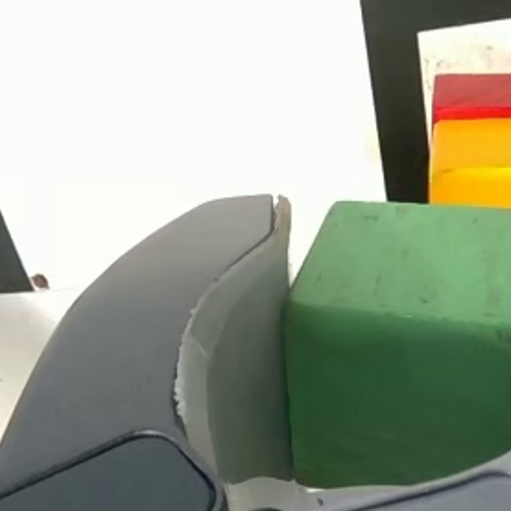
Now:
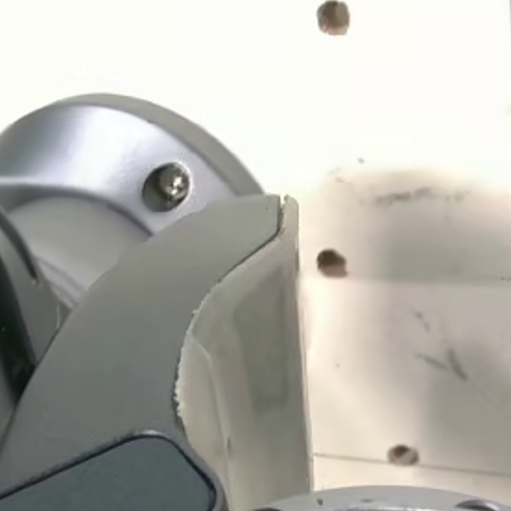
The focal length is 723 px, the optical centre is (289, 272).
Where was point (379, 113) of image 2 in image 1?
out of view
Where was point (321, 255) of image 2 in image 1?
out of view
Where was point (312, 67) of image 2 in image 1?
out of view
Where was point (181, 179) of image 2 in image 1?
out of view
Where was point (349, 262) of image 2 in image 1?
out of view
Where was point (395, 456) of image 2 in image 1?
out of view
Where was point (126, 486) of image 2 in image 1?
on the gripper
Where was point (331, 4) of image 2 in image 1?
out of view
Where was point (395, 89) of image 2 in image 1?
out of view
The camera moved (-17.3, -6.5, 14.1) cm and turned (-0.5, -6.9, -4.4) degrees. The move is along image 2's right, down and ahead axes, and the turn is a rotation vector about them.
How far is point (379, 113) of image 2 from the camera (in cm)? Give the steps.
Match in image 1: out of view, so can't triangulate
Estimated depth ~ 18.1 cm
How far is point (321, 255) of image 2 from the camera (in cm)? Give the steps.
Match in image 1: out of view, so can't triangulate
Estimated depth ~ 20.8 cm
